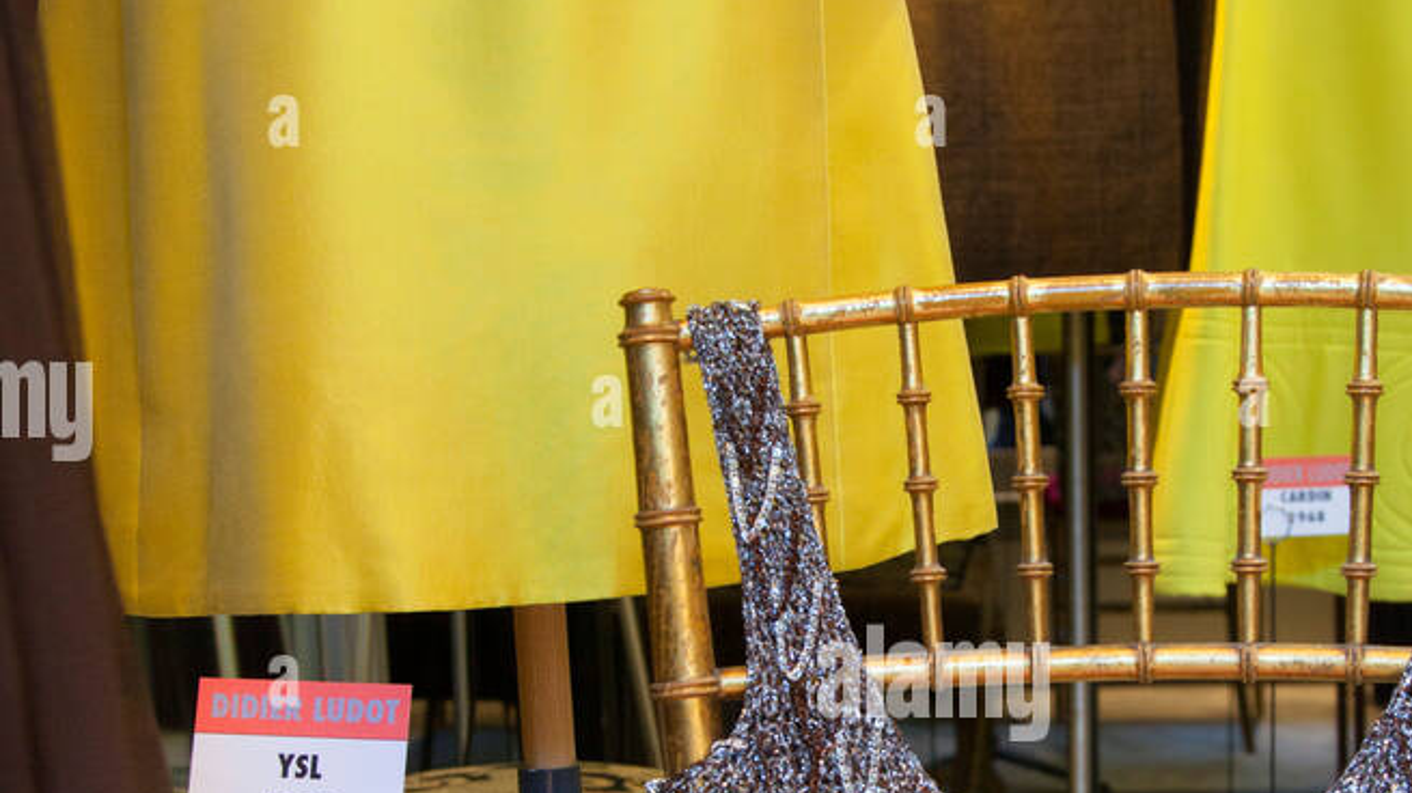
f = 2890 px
the white sign card @ (300, 761) to the chair backrest @ (1029, 490) straight line (cm)	30
depth reading for the chair backrest @ (1029, 490) (cm)	113
